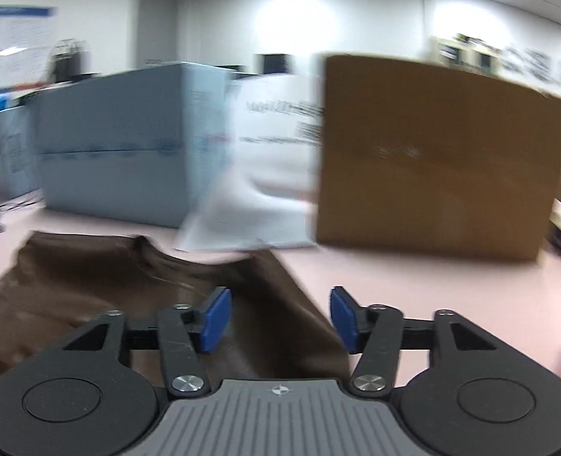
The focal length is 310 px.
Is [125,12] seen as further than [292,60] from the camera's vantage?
No

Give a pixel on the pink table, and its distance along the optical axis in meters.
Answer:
[433,287], 0.373 meters

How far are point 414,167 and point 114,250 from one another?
0.410 m

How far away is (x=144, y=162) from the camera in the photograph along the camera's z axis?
50.1 centimetres

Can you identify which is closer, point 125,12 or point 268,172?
point 268,172

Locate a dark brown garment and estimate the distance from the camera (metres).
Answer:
(122, 287), 0.318 metres

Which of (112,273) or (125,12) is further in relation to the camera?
(125,12)

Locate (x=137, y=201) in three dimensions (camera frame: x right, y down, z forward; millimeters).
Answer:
(-265, -49, 535)

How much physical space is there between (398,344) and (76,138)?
0.665 metres

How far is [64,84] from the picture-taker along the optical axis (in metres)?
0.526

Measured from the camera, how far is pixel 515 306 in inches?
12.43

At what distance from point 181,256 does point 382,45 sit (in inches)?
158.42

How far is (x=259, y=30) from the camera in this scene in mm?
3658

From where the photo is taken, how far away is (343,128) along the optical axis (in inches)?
16.48

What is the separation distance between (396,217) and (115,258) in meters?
0.389

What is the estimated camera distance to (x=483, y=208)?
1.331 ft

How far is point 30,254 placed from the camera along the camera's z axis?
331 mm

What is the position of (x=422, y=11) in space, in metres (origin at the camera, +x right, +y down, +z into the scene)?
(1.860, -2.793, 3.006)

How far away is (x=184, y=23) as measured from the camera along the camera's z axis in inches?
148.80
